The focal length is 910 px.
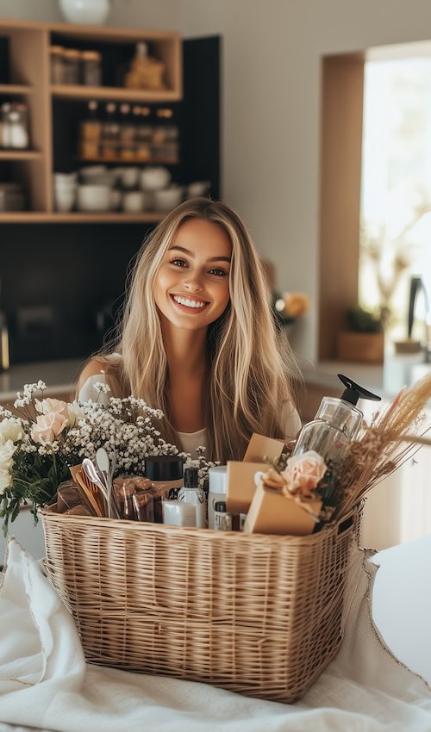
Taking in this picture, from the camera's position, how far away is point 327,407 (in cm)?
116

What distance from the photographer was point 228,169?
13.8 feet

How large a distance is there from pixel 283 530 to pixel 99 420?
1.17 feet

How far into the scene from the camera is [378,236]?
5.01 m

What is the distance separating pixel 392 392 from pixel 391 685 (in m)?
2.31

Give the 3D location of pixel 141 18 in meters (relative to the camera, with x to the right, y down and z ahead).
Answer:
(-0.34, -1.58, 4.14)

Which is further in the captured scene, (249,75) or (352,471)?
(249,75)

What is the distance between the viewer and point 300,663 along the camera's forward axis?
106 centimetres

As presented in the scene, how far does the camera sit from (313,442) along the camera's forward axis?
1.11 metres

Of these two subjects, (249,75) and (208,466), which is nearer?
(208,466)

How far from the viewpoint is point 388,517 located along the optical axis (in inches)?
103

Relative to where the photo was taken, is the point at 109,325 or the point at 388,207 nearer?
the point at 109,325

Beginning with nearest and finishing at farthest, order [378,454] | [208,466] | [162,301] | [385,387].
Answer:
1. [378,454]
2. [208,466]
3. [162,301]
4. [385,387]

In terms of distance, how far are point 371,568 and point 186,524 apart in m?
0.33

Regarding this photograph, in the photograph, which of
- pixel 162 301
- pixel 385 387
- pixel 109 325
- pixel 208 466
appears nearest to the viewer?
pixel 208 466

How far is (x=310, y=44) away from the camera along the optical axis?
12.3ft

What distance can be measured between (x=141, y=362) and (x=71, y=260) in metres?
2.46

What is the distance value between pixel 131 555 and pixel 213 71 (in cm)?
349

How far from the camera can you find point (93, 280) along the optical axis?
4250 mm

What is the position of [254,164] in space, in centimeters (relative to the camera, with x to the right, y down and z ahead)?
(18, -90, 409)

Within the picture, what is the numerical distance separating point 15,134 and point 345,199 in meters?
1.41

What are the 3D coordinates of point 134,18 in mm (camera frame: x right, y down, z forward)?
(-369, -1576, 4121)

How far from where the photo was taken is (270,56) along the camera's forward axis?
3918 millimetres
